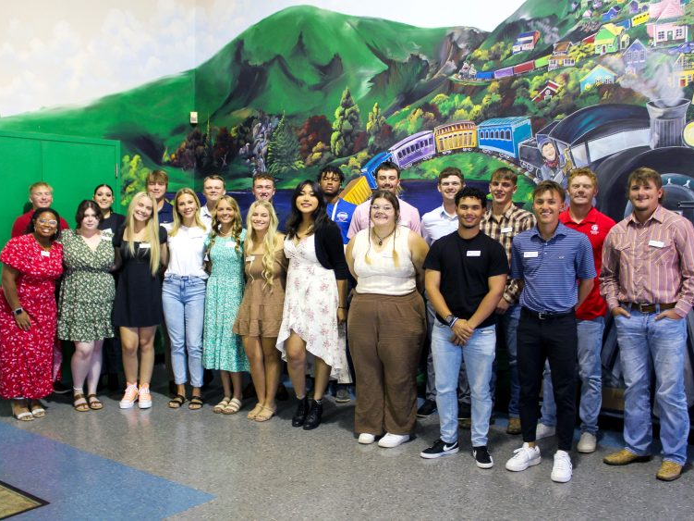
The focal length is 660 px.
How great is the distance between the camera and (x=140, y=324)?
4681mm

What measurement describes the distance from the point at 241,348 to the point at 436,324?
1.56m

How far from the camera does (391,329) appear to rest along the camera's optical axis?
385 centimetres

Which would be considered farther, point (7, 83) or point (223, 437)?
point (7, 83)

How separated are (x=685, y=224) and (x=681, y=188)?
30.2 inches

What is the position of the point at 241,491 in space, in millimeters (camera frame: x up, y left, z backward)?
(-1160, 529, -3313)

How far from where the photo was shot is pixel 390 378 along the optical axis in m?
3.93

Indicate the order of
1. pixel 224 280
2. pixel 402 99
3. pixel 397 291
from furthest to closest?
pixel 402 99, pixel 224 280, pixel 397 291

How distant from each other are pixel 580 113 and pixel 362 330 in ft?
7.01

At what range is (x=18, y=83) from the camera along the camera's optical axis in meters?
5.85

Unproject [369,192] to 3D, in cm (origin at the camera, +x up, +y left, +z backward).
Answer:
(60, -20, -584)

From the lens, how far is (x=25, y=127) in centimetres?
592

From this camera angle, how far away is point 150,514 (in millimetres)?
3057

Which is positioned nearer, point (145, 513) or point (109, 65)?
point (145, 513)

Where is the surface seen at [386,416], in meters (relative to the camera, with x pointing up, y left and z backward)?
(-0.95, -0.24, -4.02)

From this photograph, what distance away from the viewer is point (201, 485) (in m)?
3.39

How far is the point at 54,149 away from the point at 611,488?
465 cm

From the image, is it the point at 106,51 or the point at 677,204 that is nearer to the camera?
the point at 677,204

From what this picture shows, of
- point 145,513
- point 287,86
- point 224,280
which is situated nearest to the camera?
point 145,513

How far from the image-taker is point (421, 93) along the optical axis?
17.7 ft

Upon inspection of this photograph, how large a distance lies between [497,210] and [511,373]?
104 centimetres

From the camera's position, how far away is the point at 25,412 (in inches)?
178

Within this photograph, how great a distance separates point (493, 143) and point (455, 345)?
190 cm
